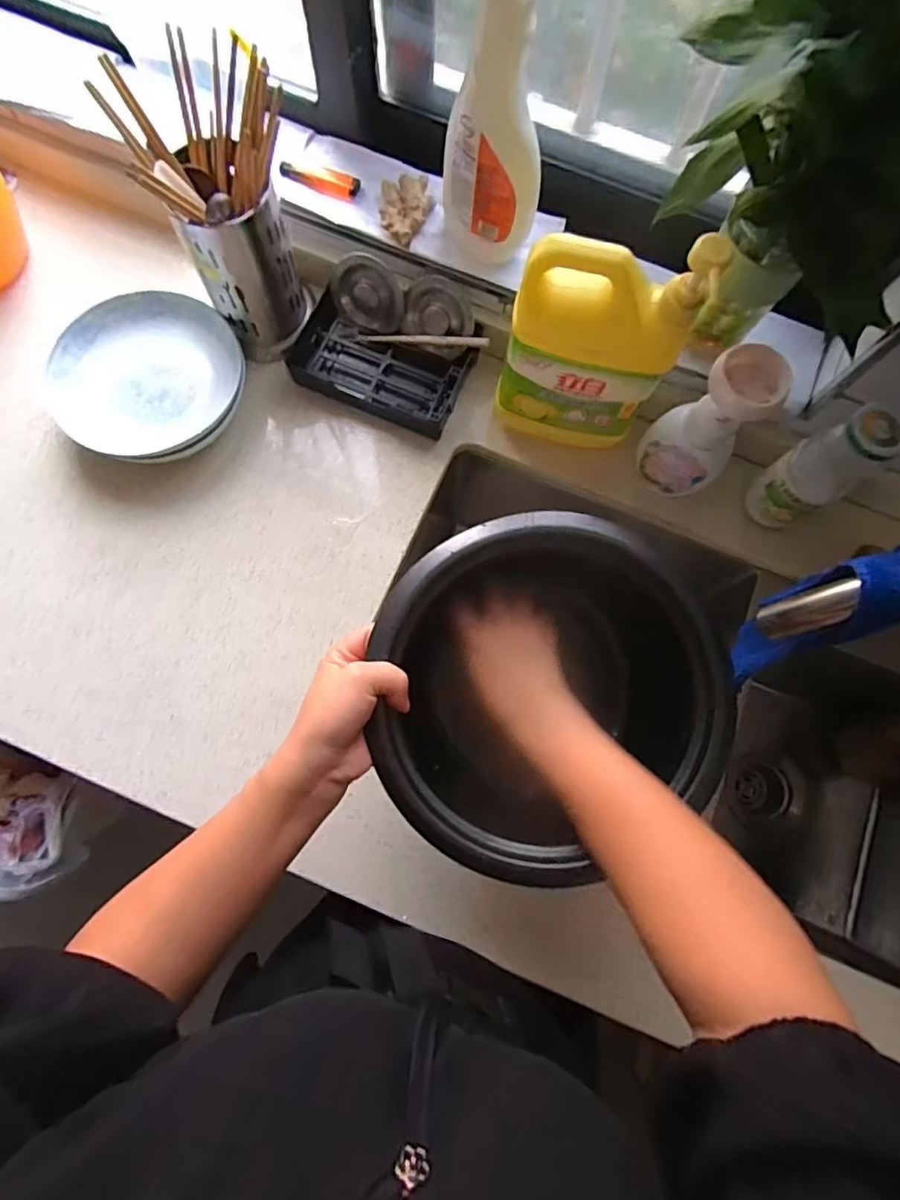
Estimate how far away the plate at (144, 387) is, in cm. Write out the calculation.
Opposite edges: (44, 374), (245, 374)
True size ≈ 21.7 cm
Size in pixels = 245 - 44 = 201 px
Focal length ≈ 560 px
Distance from the camera = focal length * true size / size in pixels = 560 * 21.7 / 201 = 60.5 cm
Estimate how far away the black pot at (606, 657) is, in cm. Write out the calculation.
Opposite edges: (552, 511), (552, 888)
True size ≈ 28.7 cm
Size in pixels = 888 - 511 = 377 px
Distance from the camera = focal length * true size / size in pixels = 560 * 28.7 / 377 = 42.6 cm
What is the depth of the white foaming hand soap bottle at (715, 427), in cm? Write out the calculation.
Opposite edges: (780, 353), (650, 484)
True size ≈ 17.6 cm
Size in pixels = sqrt((780 - 650)^2 + (484 - 353)^2) = 185 px
Distance from the camera = focal length * true size / size in pixels = 560 * 17.6 / 185 = 53.3 cm
